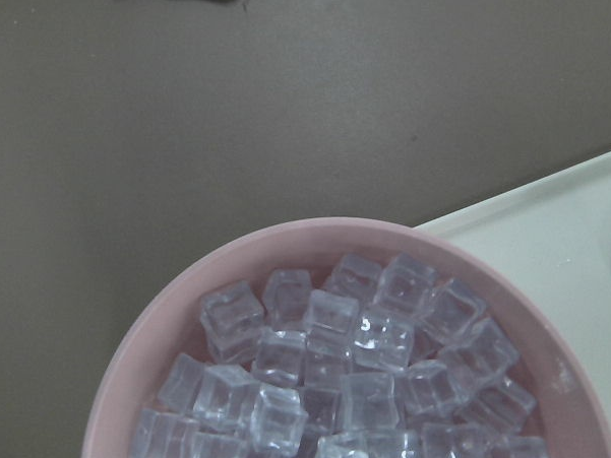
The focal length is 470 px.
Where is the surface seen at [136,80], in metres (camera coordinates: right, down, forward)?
(-0.121, -0.107, 0.336)

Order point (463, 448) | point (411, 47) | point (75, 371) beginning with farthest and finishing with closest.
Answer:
point (411, 47) > point (75, 371) > point (463, 448)

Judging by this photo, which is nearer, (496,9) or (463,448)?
(463,448)

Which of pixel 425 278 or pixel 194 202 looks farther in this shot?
pixel 194 202

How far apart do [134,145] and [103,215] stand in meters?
0.053

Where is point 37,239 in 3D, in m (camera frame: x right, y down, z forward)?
(-0.183, 0.007, 0.319)

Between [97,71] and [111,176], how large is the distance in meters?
0.084

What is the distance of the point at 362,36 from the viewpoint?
1.056 ft

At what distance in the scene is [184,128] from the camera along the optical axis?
0.323m

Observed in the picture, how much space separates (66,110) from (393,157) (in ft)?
0.775

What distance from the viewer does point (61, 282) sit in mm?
310

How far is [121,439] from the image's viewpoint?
196 mm

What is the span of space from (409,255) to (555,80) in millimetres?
181

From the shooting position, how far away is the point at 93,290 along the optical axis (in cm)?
30.6

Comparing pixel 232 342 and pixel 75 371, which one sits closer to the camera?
pixel 232 342

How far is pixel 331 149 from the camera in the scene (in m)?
0.307

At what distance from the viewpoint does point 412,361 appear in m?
0.216

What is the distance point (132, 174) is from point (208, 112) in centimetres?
6.7

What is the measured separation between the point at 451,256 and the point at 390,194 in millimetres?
111

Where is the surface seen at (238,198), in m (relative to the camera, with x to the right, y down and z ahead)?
(-0.044, -0.020, 0.308)

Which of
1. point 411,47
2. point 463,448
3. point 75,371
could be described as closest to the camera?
point 463,448

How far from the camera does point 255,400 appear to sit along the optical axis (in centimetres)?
21.1

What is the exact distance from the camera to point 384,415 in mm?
211
